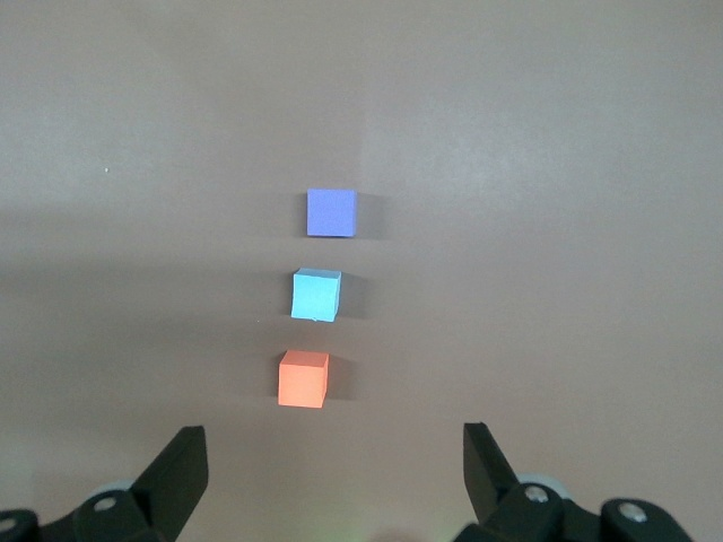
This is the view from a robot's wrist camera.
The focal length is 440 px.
Looking at the image, how far left or right of the fingertips is the blue block at [330, 208]?
A: right by 2.9 cm
B: left by 2.9 cm
Answer: B
In this wrist-cam shot, is the orange block at [302, 369] right of the fingers?
A: Yes
B: No
Answer: B
Along the tool's pointing axis, how far past the tip is the orange block at [302, 369]?
A: 42.6 cm
B: 11.2 cm
C: 17.5 cm
D: 27.3 cm
Answer: A
Distance the end effector must still advance to come level with the blue block at [330, 208]?
A: 41.4 cm
B: 66.6 cm
C: 25.7 cm
Answer: A
